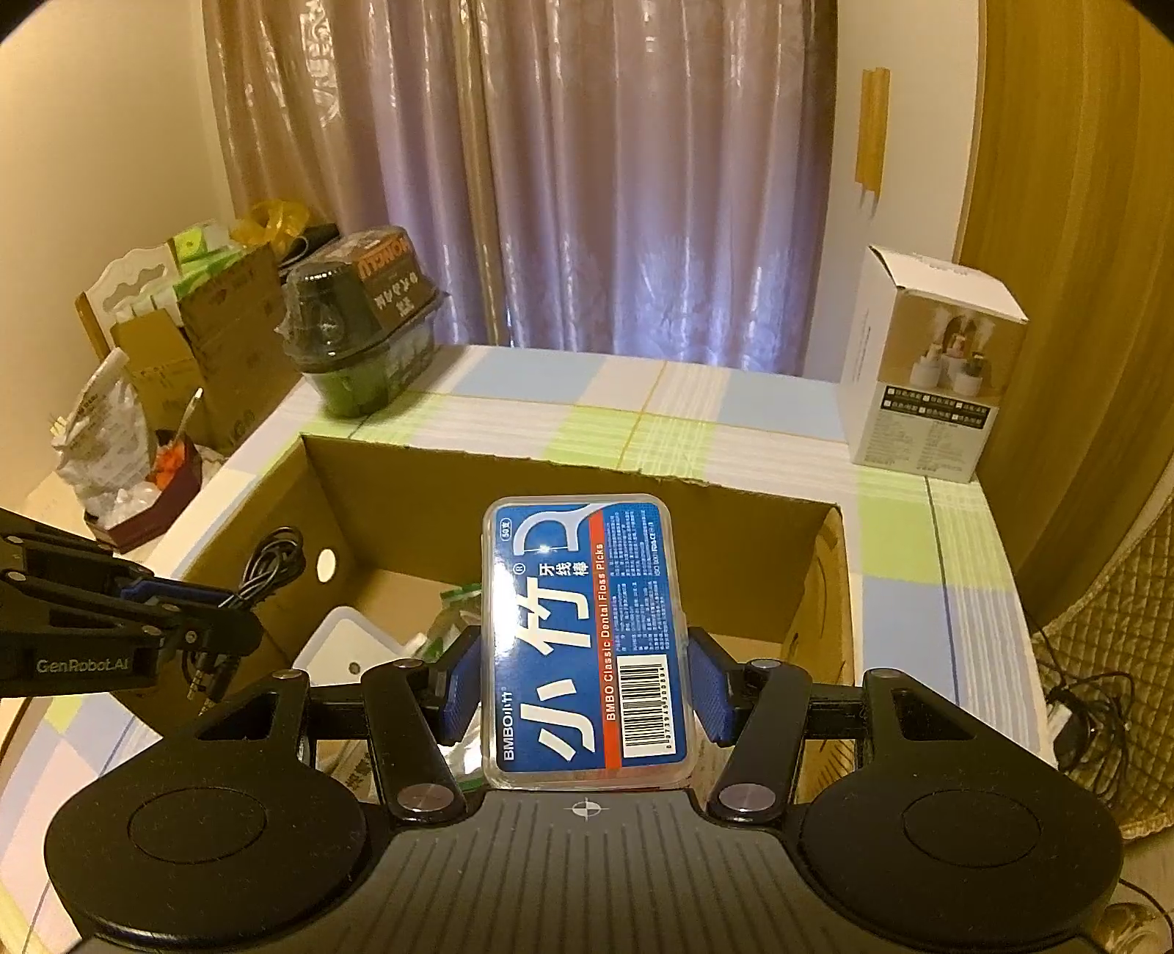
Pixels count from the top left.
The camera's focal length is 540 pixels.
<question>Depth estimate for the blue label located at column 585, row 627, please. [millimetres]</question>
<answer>about 125 millimetres</answer>
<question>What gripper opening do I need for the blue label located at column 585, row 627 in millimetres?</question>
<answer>about 42 millimetres</answer>
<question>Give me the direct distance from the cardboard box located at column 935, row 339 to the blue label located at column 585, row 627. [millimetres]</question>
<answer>about 398 millimetres</answer>
